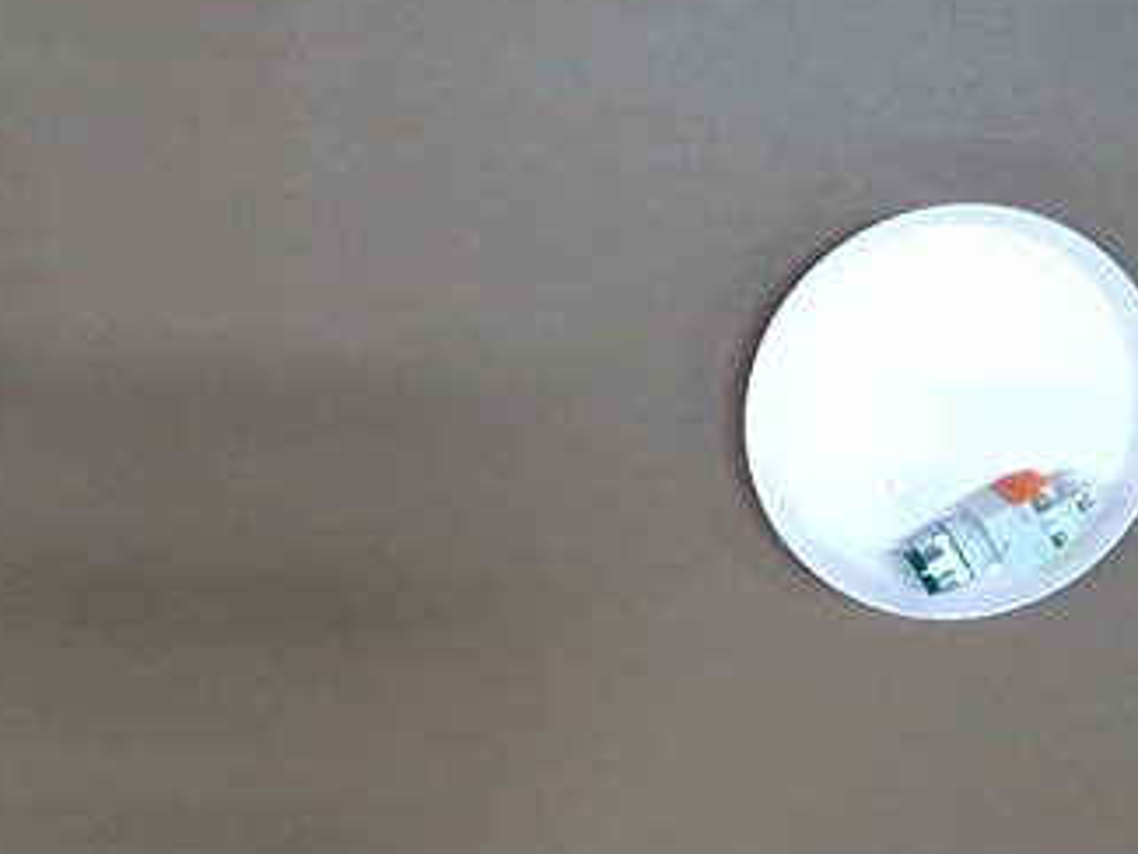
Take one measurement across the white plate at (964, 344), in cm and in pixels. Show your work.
Physical span ≈ 18.2 cm
Edge pixels: (959, 208), (959, 617)
Span in pixels = 617 − 208 = 409 px
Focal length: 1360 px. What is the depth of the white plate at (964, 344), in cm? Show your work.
Depth = focal length × physical span ÷ span in pixels = 1360 × 18.2 ÷ 409 = 60.5 cm
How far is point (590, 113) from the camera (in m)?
0.593
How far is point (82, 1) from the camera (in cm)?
59.4
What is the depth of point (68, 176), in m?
0.609
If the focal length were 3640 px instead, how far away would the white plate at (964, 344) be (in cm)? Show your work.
Depth = focal length × physical span ÷ span in pixels = 3640 × 18.2 ÷ 409 = 162.0 cm
